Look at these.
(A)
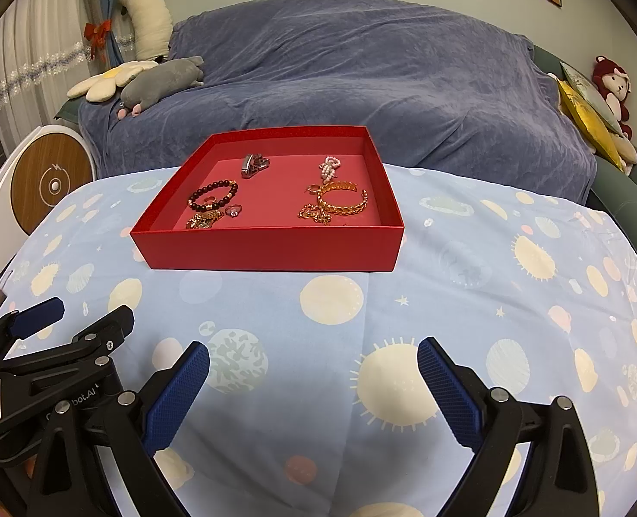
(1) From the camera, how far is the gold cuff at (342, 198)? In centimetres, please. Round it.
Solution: I'd estimate 30 cm.
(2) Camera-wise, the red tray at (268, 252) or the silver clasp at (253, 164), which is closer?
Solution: The nearer one is the red tray.
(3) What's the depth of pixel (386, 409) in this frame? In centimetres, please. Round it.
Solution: It's roughly 15 cm from the lens.
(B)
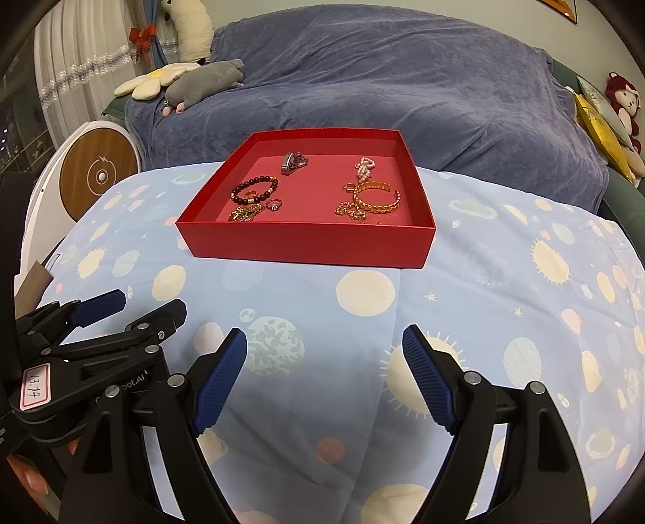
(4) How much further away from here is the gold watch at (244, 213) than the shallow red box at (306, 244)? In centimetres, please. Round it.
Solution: Just about 6 cm.
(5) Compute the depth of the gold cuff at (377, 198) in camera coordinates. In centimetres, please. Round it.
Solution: Around 29 cm.
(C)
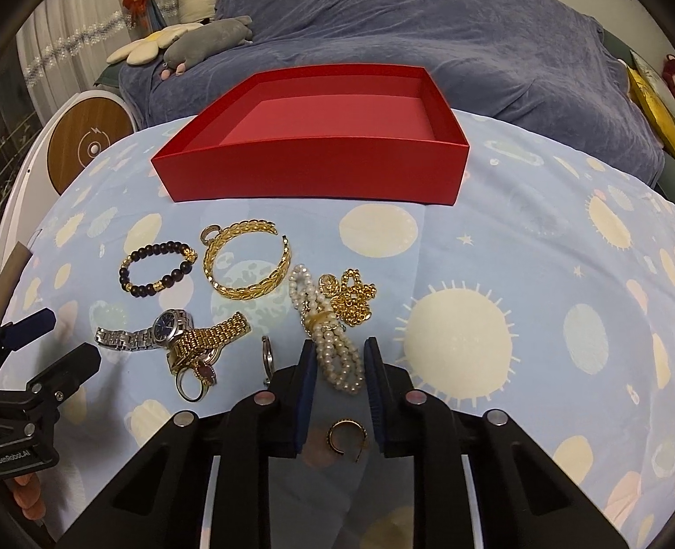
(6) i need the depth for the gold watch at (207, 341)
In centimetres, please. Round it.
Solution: I'd say 13 cm.
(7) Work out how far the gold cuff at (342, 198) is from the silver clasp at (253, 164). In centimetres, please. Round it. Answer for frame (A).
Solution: Roughly 14 cm.
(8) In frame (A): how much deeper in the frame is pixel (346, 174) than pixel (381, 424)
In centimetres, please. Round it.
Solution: 20 cm more distance.
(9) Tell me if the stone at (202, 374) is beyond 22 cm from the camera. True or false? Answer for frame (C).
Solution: false
